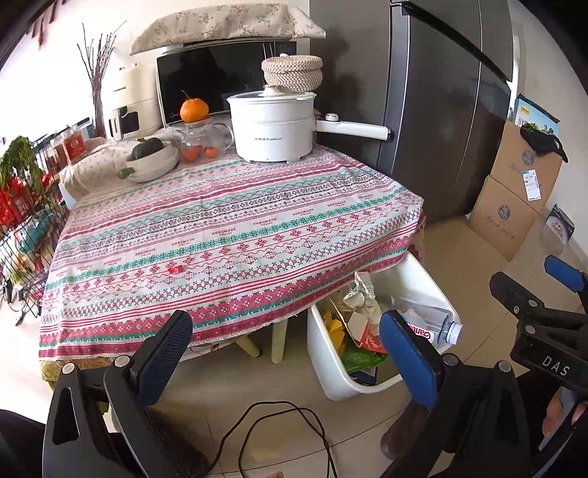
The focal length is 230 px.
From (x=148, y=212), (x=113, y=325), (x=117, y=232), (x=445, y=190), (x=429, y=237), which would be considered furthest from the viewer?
(x=429, y=237)

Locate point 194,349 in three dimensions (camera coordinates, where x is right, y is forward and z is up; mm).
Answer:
(-130, 275, -142)

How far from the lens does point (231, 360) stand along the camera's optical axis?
0.515 meters

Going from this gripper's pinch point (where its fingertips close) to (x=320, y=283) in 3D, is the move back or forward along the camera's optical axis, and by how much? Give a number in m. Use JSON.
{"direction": "forward", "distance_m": 0.187}

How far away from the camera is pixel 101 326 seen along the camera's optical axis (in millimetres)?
221

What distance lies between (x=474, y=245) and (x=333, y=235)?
968 mm

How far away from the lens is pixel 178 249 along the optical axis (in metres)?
0.343

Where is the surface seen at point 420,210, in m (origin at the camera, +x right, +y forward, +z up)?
(0.262, 0.384, 0.074)

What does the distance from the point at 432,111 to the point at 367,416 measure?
864 millimetres

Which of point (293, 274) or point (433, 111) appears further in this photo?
point (433, 111)

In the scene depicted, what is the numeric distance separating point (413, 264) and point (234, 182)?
429mm

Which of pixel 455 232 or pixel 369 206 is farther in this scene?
pixel 455 232

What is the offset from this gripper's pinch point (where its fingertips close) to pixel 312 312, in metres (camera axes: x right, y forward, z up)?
(0.038, 0.191, -0.060)

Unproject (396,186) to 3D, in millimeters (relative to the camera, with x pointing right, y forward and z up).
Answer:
(250, 461, 141)

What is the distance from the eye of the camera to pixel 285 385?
47.2 cm

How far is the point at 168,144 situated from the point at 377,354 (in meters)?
0.753

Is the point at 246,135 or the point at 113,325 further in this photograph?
the point at 246,135

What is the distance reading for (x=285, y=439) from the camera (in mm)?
373

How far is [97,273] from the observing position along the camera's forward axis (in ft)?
0.964

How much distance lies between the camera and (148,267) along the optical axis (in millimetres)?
312

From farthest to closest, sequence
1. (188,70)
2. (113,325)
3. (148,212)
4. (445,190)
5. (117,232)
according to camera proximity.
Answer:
(445,190)
(188,70)
(148,212)
(117,232)
(113,325)

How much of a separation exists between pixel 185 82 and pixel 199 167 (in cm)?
30.3

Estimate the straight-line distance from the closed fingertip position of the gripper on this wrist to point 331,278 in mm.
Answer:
206

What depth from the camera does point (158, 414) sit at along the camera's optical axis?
0.382 metres

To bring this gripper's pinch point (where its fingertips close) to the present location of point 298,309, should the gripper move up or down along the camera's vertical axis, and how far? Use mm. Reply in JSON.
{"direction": "down", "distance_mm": 52}

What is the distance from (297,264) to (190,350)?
199 mm

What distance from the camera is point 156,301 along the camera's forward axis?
0.874 ft
